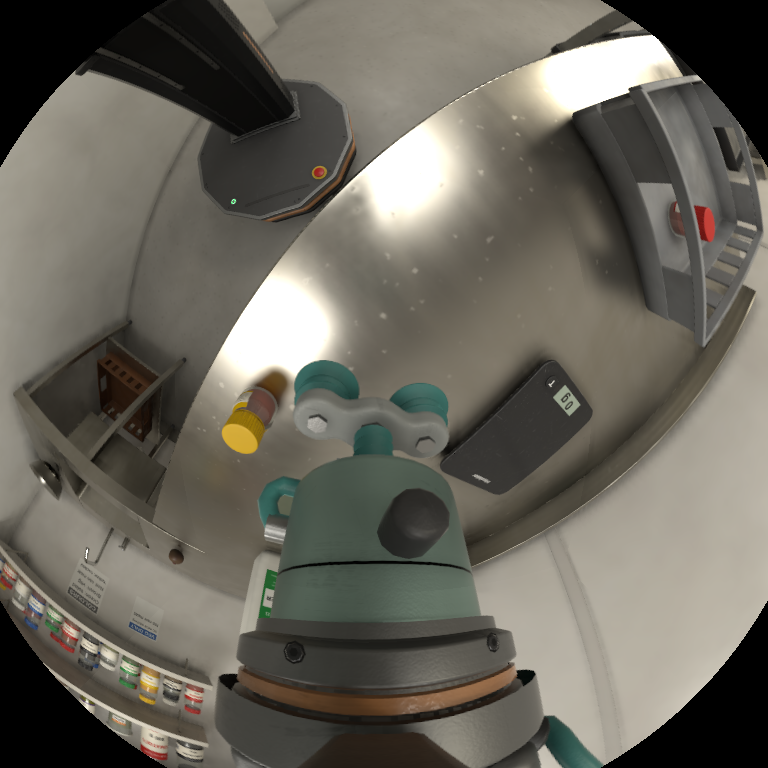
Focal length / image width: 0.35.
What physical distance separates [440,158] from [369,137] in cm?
95.9

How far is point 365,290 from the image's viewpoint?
0.813 feet

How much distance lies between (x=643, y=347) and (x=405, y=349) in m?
0.41

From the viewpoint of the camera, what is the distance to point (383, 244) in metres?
0.23

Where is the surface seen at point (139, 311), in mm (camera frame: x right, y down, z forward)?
(-1397, -414, 1020)

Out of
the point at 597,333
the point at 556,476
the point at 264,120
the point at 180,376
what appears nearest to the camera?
the point at 597,333

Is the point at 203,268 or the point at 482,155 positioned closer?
the point at 482,155

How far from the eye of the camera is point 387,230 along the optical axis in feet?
0.71

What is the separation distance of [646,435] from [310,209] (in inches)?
47.81

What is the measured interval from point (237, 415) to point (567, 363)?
410mm

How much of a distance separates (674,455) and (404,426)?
2.095ft

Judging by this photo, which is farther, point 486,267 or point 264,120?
point 264,120

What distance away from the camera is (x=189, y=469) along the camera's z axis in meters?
0.38

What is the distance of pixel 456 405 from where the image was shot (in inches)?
12.76

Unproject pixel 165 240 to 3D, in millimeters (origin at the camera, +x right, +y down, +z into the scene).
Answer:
(-1077, -707, 857)

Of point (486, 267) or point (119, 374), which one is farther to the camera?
point (119, 374)

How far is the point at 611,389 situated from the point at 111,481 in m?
1.38

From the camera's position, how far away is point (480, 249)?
0.746 ft

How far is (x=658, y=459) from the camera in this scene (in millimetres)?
328

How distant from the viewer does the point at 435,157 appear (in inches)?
7.06

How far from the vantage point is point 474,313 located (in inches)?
10.35

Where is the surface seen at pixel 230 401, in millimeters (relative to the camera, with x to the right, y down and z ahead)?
(-202, 23, 309)

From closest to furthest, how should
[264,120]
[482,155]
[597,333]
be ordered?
1. [482,155]
2. [597,333]
3. [264,120]
